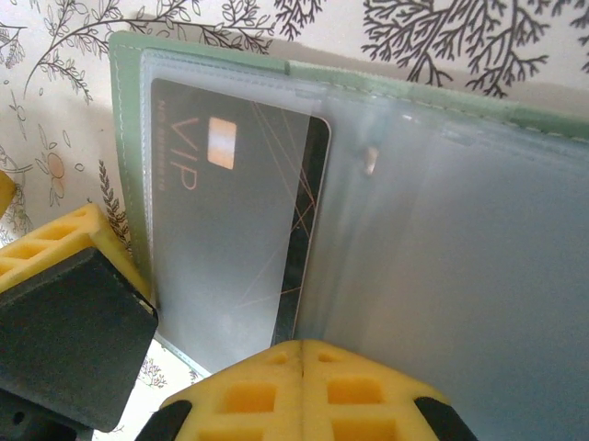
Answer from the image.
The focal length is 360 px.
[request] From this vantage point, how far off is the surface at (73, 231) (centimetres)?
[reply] Its depth is about 10.8 centimetres.
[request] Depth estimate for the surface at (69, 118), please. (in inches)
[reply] Looks like 5.4 inches.
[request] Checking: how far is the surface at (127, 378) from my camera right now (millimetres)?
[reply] 112 millimetres or so.
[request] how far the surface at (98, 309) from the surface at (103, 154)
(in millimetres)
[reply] About 60 millimetres apart.
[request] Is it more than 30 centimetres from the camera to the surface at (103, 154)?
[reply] Nope
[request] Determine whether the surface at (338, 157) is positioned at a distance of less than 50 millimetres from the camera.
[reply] Nope
